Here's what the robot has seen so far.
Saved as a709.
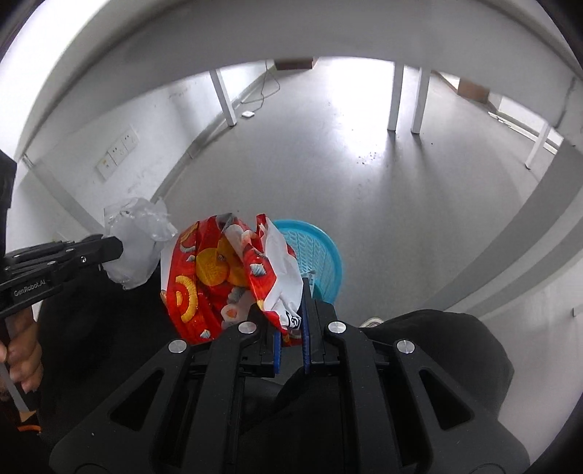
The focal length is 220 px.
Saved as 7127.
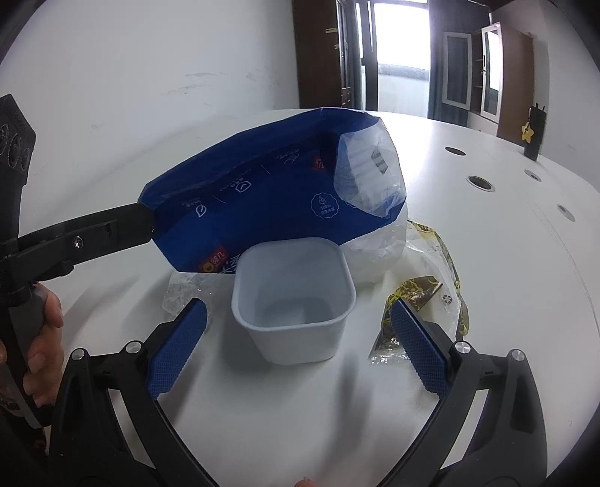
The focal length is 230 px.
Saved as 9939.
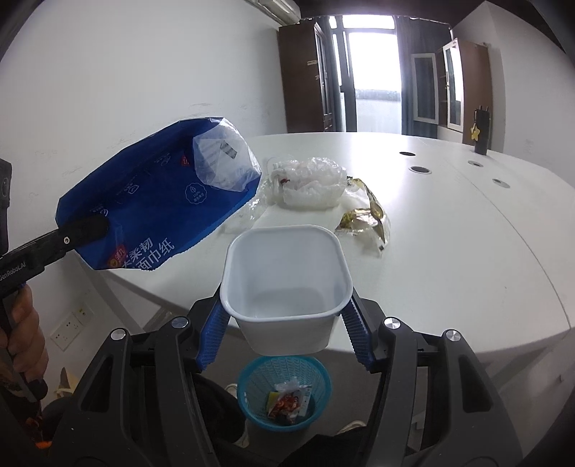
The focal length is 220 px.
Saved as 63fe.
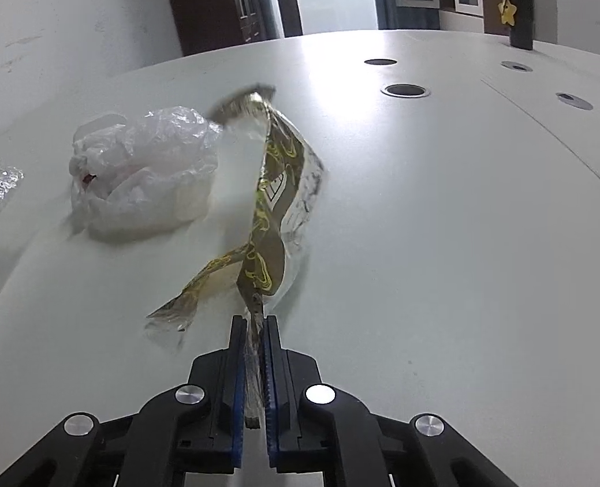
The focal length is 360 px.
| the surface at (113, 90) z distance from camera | 769 millimetres |
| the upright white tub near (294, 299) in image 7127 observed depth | 147 millimetres |
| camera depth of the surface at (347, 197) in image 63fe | 239 millimetres |
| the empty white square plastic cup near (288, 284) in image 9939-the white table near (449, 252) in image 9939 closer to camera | The empty white square plastic cup |
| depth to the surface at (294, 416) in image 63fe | 76 millimetres |
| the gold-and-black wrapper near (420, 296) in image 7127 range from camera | 165 millimetres |
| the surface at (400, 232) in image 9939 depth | 272 millimetres |
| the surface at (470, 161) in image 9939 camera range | 569 millimetres |
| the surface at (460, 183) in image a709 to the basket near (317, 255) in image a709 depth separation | 261 millimetres |
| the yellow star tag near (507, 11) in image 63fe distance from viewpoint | 638 millimetres |
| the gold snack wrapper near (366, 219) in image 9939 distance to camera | 275 millimetres |
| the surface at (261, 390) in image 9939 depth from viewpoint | 627 millimetres |
